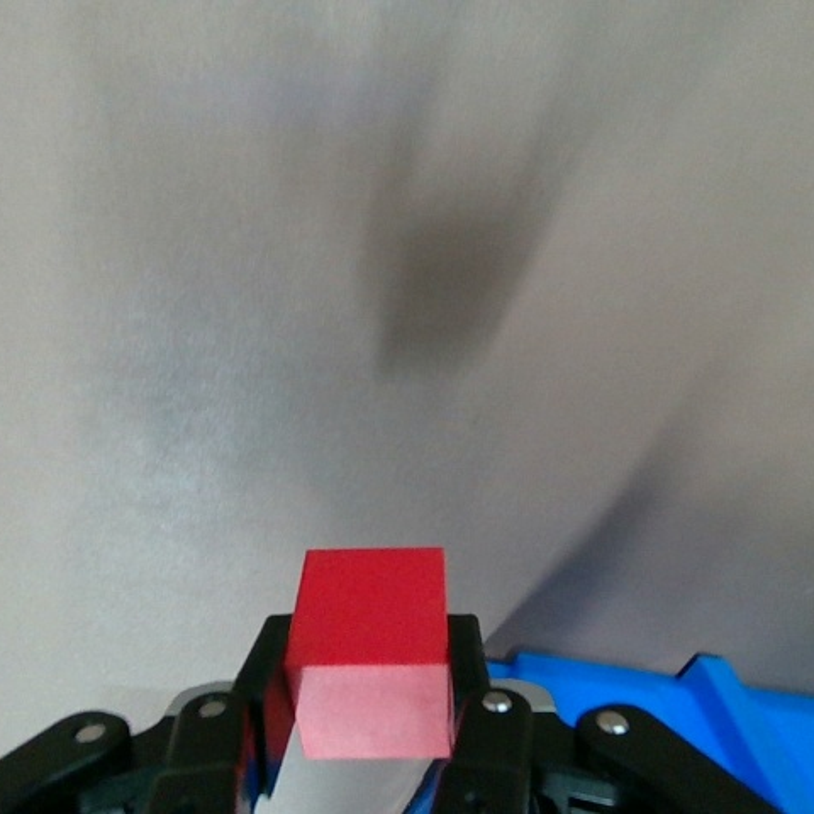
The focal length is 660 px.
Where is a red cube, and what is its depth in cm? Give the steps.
Position in the image: (367, 653)
Opposite edges: (366, 551), (370, 757)
Size in the image = √((370 - 366)² + (757 - 551)²) = 206 px
Actual size ≈ 4.7 cm
Distance from the camera = focal length · actual size / size in the image = 660 · 4.7 / 206 = 15.1 cm
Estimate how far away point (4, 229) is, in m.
0.186
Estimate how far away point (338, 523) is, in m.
0.260
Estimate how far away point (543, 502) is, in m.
0.267
